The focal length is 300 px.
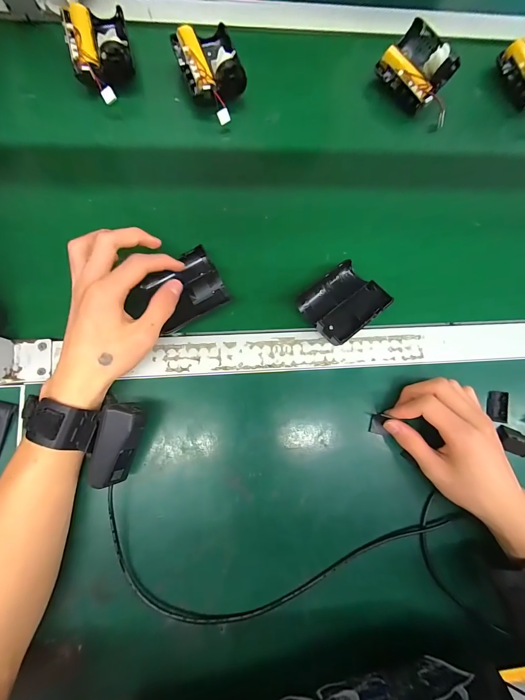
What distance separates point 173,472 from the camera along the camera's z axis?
0.291 metres

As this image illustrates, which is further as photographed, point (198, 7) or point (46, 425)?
point (198, 7)

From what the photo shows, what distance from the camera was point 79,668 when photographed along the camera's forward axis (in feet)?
0.858

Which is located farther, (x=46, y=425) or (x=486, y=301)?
(x=486, y=301)

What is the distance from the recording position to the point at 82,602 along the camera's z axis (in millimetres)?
272

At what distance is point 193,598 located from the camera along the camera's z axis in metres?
0.277

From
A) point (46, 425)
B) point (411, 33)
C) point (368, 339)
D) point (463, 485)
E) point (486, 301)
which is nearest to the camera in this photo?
point (46, 425)

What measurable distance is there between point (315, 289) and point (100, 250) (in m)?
0.207

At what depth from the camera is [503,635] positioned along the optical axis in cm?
27.3

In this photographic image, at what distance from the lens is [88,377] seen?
25.3cm

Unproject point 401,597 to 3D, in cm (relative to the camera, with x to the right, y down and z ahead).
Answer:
(14.5, 25.9, 31.6)

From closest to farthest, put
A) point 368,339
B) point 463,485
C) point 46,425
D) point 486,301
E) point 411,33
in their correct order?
point 46,425 < point 463,485 < point 368,339 < point 411,33 < point 486,301

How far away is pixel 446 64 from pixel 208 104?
284 mm

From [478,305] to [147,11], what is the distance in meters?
1.107

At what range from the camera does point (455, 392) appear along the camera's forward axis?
0.291 metres

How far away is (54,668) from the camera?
254mm

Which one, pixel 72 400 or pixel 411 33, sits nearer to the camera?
pixel 72 400

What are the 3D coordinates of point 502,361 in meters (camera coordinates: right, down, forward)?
(0.309, 0.015, 0.389)

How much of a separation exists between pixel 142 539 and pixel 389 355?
0.309 metres

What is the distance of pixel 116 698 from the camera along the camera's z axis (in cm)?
26.8

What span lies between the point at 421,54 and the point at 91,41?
1.292ft

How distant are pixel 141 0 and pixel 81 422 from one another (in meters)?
0.519

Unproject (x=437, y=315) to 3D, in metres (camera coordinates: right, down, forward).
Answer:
(0.655, -0.130, 1.130)
